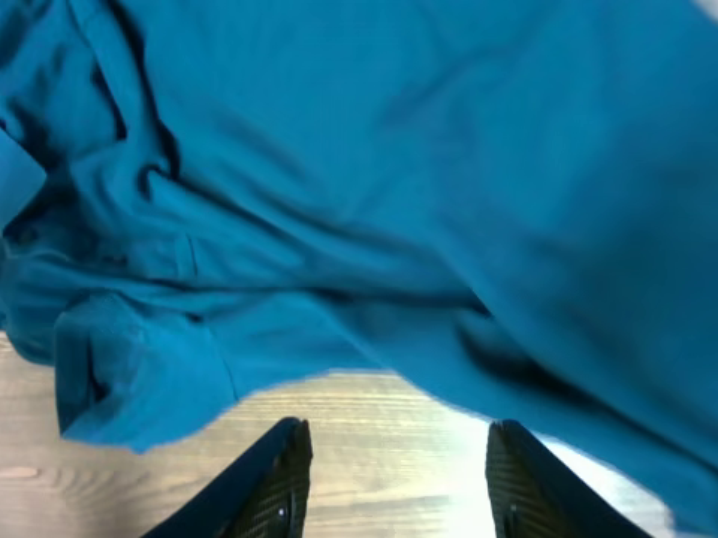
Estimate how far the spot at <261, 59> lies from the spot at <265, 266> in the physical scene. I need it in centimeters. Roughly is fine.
About 14 centimeters, straight-line.
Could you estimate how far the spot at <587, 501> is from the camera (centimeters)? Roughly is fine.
Its depth is about 6 centimeters.
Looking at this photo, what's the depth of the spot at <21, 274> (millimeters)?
It's roughly 368 millimeters from the lens.
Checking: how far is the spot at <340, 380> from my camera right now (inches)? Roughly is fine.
The depth is 14 inches.
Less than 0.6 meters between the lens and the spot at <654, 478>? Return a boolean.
true
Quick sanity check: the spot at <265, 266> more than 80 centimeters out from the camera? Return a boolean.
false
